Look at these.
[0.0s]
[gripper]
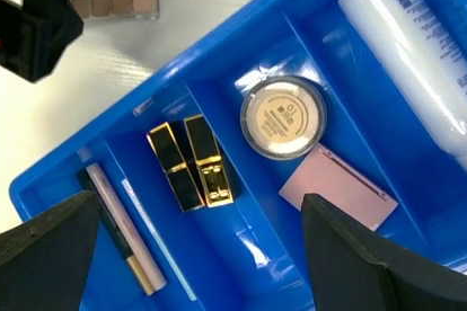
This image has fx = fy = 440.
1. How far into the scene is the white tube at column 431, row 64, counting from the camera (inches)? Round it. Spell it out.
eleven inches
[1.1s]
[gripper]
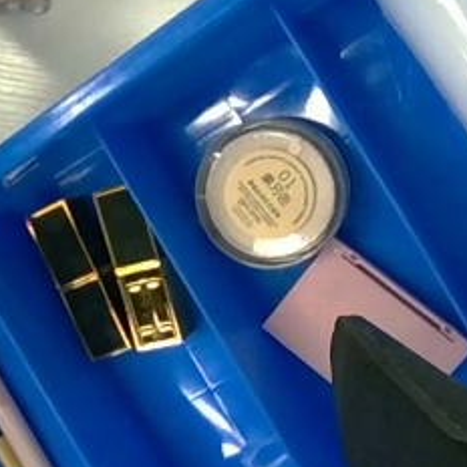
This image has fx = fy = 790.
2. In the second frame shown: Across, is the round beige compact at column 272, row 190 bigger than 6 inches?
no
